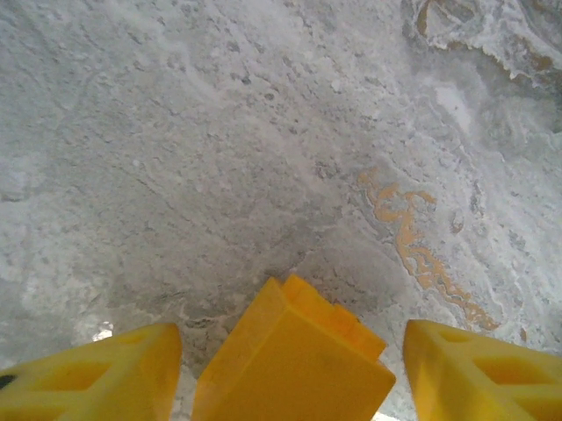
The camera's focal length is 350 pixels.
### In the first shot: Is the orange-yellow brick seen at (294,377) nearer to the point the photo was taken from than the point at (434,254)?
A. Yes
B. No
A

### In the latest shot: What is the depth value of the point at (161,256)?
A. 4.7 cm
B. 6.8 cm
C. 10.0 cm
C

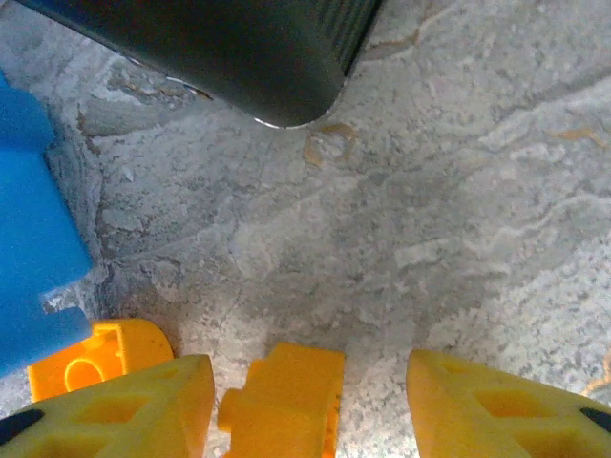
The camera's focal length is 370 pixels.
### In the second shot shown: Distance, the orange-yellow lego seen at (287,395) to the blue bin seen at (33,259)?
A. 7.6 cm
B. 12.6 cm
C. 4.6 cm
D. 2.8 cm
A

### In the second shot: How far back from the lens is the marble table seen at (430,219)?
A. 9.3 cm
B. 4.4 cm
A

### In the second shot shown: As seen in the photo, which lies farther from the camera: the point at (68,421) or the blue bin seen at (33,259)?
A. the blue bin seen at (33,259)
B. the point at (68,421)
A

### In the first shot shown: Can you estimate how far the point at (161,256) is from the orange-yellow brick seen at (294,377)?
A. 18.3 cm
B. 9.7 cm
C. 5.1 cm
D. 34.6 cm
C

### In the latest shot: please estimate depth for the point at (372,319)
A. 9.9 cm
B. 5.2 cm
A

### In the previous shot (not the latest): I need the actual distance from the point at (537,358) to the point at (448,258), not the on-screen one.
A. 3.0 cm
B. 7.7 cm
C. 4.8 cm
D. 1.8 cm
C

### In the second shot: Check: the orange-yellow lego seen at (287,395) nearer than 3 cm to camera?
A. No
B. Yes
A

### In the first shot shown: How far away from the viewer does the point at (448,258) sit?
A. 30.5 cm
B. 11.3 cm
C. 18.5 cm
B

